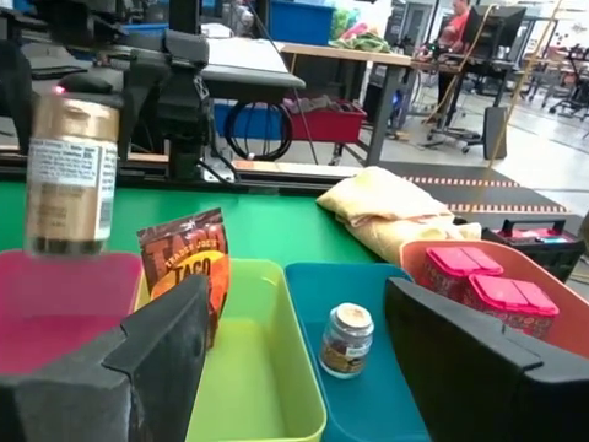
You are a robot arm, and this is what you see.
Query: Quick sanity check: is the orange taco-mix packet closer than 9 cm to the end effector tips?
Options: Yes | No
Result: No
